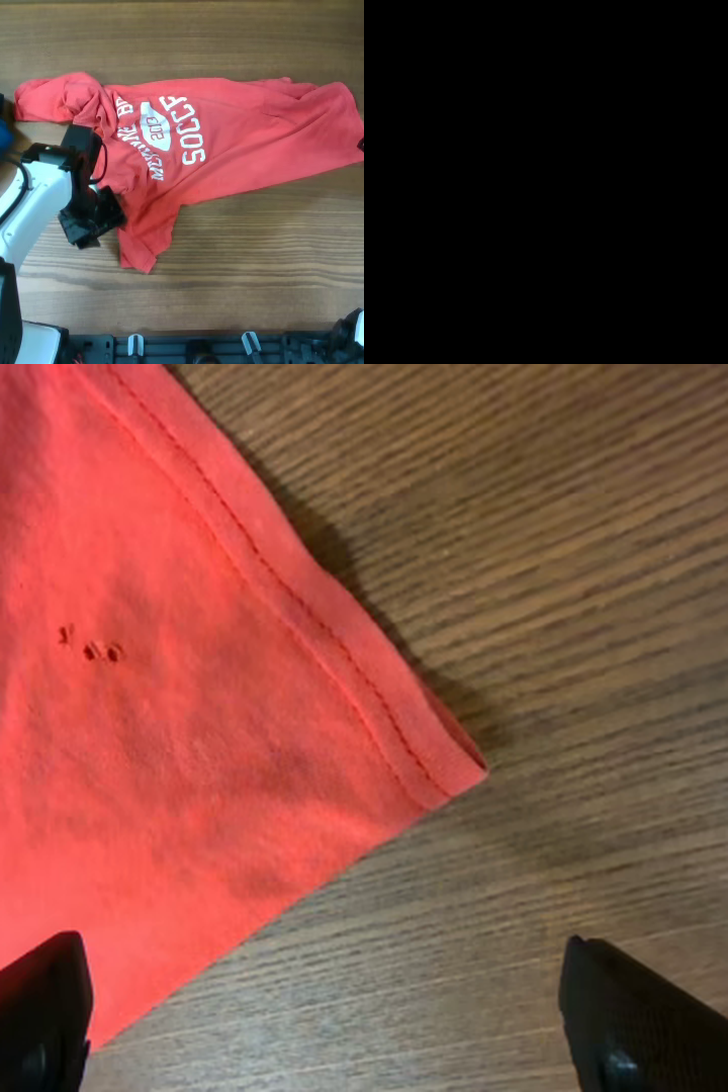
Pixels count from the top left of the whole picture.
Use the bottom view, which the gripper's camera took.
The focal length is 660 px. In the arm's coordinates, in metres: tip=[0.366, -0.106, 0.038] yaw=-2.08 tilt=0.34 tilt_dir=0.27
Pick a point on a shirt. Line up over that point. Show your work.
Shirt: at (3, 668)
Where the gripper would land: (394, 845)
Gap right in the picture ~ -0.097 m
Gap up in the picture ~ 0.035 m
Picture right, in the arm's axes = (cos(yaw), sin(yaw)) = (cos(-2.08), sin(-2.08)) = (-0.487, -0.873)
Picture up, in the arm's axes = (-sin(yaw), cos(yaw)) = (0.873, -0.487)
Move = gap right * picture right + gap up * picture up = -0.097 * (-0.487, -0.873) + 0.035 * (0.873, -0.487) = (0.078, 0.068) m
New position = tip + move = (0.366, -0.106) + (0.078, 0.068) = (0.444, -0.038) m
Length of the move = sqrt(0.078**2 + 0.068**2) = 0.103 m
Already lined up (within 0.02 m)? 0.103 >= 0.02, so no
